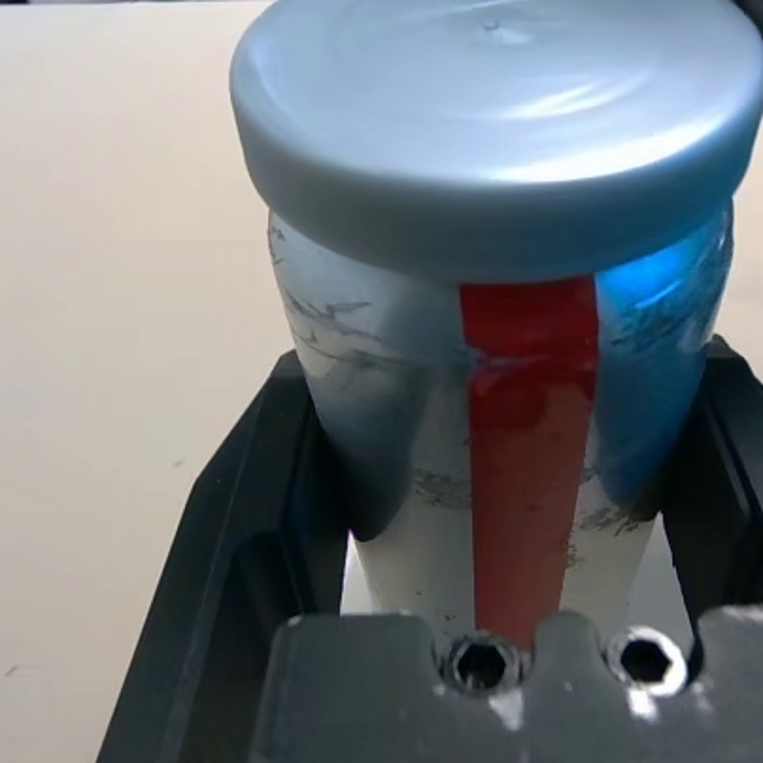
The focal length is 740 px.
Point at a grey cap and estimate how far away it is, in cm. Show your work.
Pixel: (465, 110)
Edges: (235, 111), (762, 111)
Apparent size = 762 − 235 = 527 px
Actual size ≈ 5.5 cm
Distance = focal length × actual size / apparent size = 740 × 5.5 / 527 = 7.7 cm
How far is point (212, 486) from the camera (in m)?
0.096
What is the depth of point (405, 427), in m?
0.091
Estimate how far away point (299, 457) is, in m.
0.100
